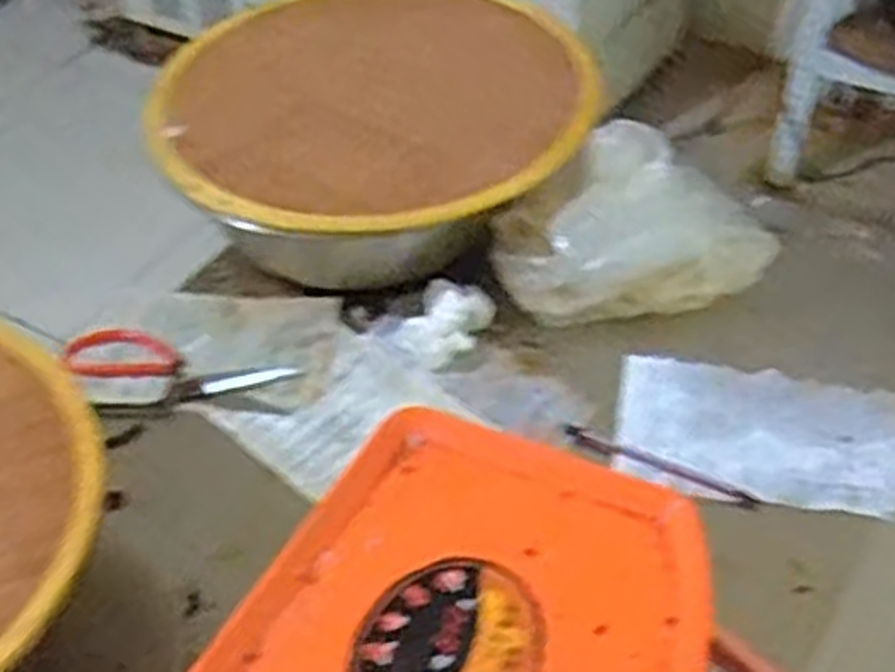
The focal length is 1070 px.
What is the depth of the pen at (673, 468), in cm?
77.6
